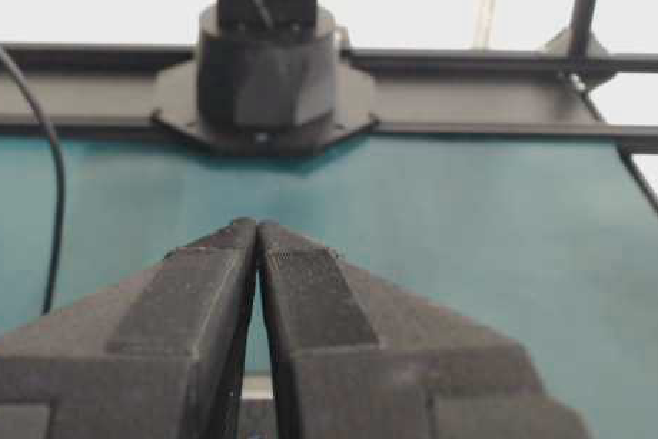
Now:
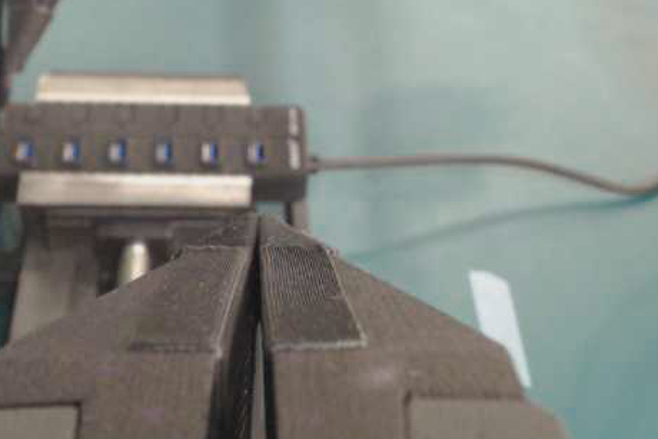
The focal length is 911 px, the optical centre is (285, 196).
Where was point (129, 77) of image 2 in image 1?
hidden
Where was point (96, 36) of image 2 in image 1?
hidden
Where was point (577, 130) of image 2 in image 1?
[614, 421]
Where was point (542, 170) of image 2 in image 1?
out of view
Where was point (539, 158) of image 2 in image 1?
out of view
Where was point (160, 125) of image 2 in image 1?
hidden
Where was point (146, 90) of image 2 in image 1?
hidden
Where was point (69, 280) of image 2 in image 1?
out of view
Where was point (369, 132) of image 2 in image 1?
hidden
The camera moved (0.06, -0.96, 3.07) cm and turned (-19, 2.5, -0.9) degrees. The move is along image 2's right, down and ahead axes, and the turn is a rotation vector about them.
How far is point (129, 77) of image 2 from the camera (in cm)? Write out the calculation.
Same point in image 1: hidden, so can't triangulate
Estimated depth ≈ 45.1 cm
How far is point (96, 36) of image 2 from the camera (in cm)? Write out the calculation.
Same point in image 1: hidden, so can't triangulate
Estimated depth ≈ 53.4 cm
